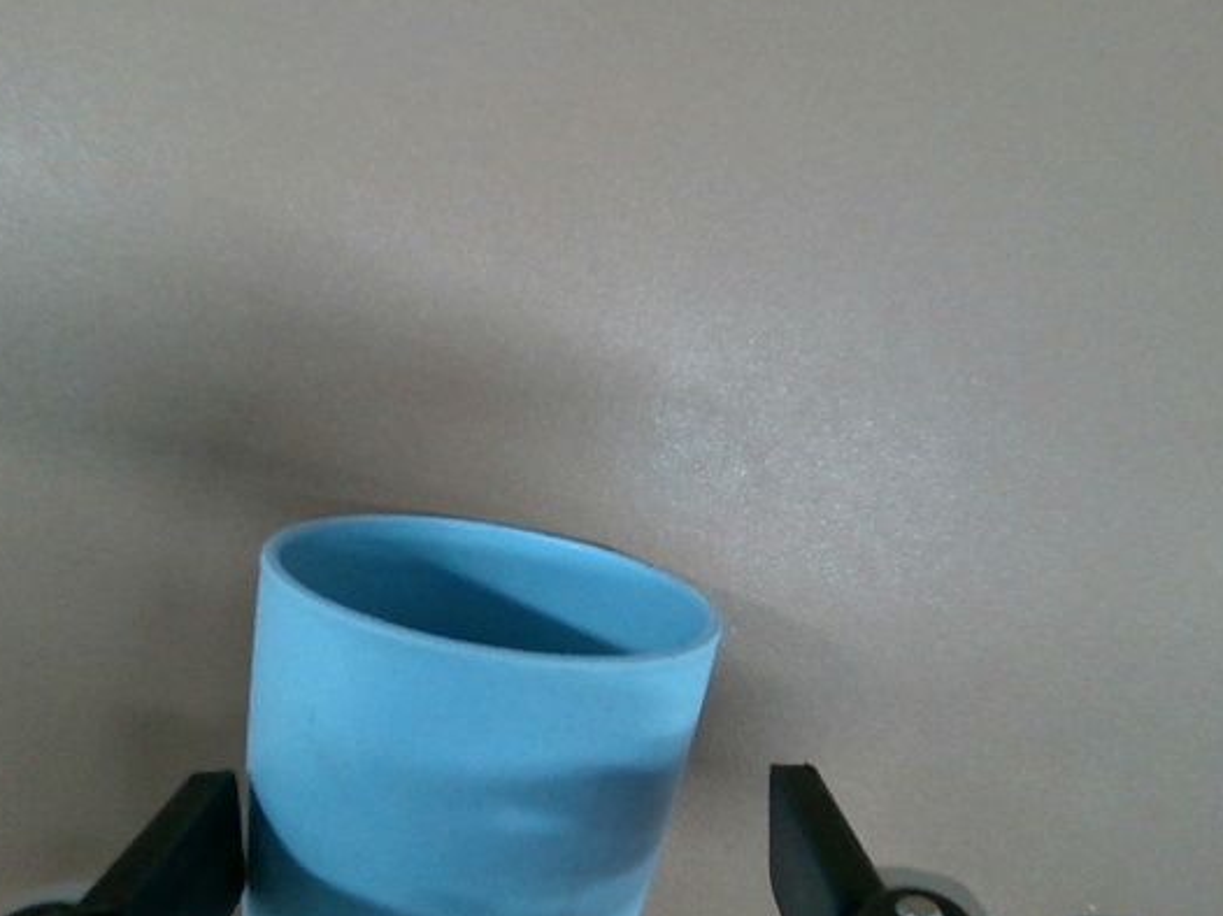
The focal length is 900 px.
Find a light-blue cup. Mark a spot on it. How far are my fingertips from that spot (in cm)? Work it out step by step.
Where the fingertips would meet: at (507, 789), depth ~ 16.4 cm
Light-blue cup: at (480, 691), depth ~ 12.5 cm
Ahead = object depth - fingertip depth = 12.5 - 16.4 = -3.9 cm
Right of the fingertips ~ -0.1 cm
Down from the fingertips ~ -2.8 cm
Straight-line distance = sqrt(ahead**2 + right**2 + down**2) = sqrt((-3.9)**2 + (-0.1)**2 + (-2.8)**2) = 4.8 cm
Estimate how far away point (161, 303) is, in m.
0.186
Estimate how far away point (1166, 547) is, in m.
0.193
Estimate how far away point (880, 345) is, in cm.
19.0
